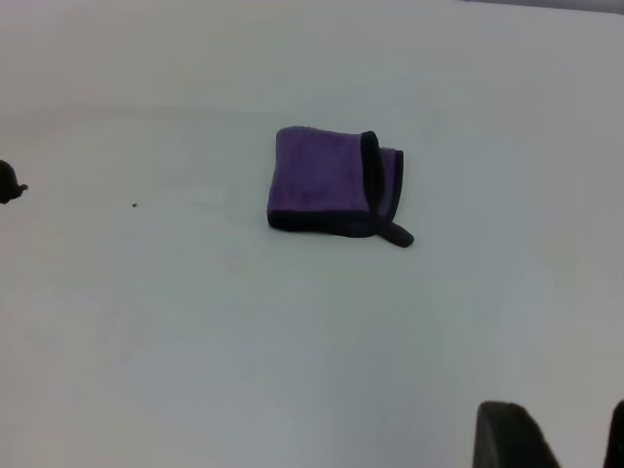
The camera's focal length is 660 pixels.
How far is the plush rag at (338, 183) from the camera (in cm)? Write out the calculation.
Actual span ≈ 11.5 cm
Edges: (273, 175), (400, 191)
Span in pixels = √((400 - 273)² + (191 - 175)²) = 128 px
Depth = focal length × actual span / span in pixels = 660 × 11.5 / 128 = 59.3 cm
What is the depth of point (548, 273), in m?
0.564
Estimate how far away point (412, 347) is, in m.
0.523
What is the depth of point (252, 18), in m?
0.739
